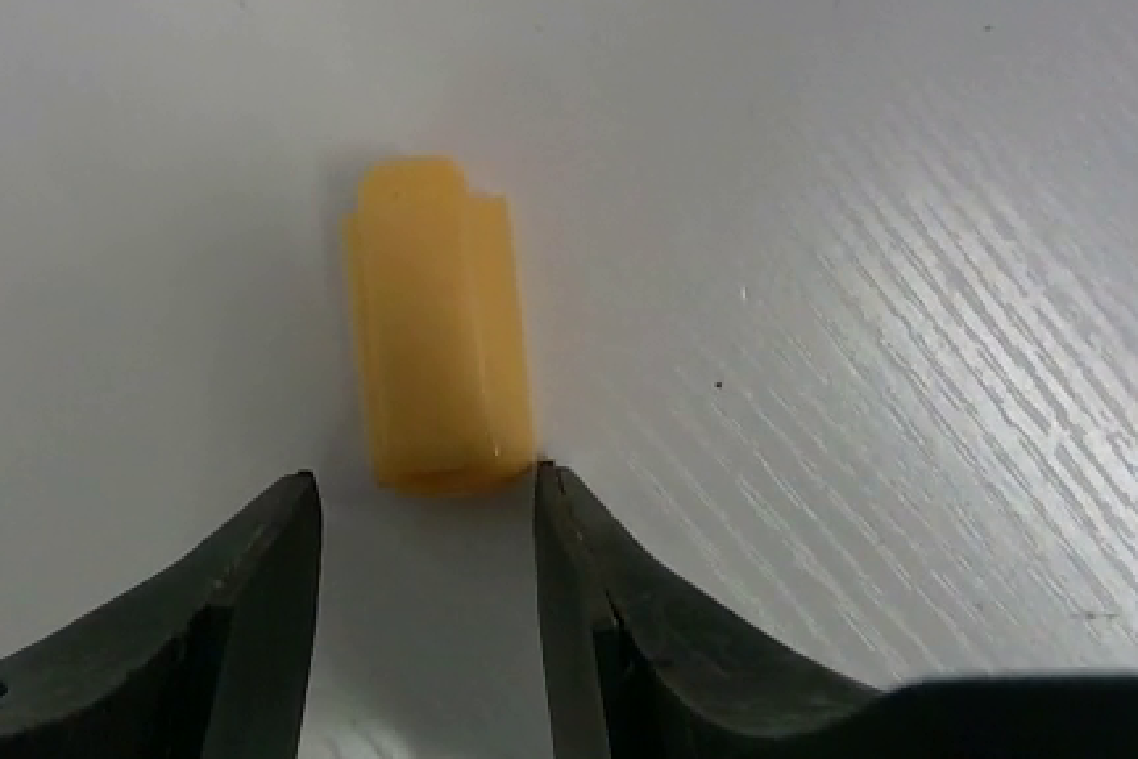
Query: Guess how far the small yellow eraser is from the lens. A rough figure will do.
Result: 5 inches
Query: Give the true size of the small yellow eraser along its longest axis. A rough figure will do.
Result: 2 inches
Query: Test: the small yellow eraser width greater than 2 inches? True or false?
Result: false
